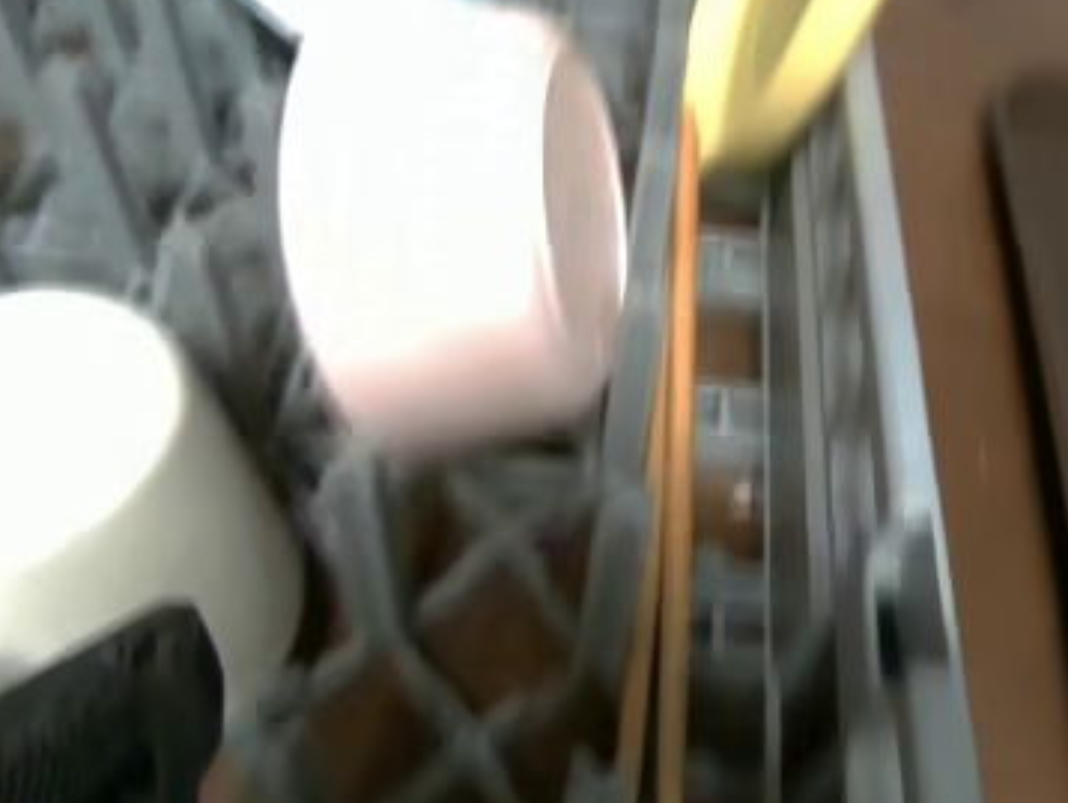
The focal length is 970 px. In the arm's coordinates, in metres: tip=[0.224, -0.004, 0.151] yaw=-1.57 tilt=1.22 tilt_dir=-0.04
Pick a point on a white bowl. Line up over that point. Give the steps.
White bowl: pixel (448, 150)
Going straight down, the gripper lands: below the image
Gap right in the image: about -0.035 m
Gap up in the image: about 0.114 m
Image right, in the arm's axes = (cos(yaw), sin(yaw)) = (cos(-1.57), sin(-1.57)) = (0.001, -1.000)
Image up, in the arm's axes = (-sin(yaw), cos(yaw)) = (1.000, 0.001)
Move = gap right * image right + gap up * image up = -0.035 * (0.001, -1.000) + 0.114 * (1.000, 0.001) = (0.114, 0.035) m
Target = tip + move = (0.224, -0.004) + (0.114, 0.035) = (0.338, 0.031) m
Length of the move = sqrt(0.114^2 + 0.035^2) = 0.119 m
Lined up before the move (within 0.02 m)? 0.119 >= 0.02, so no
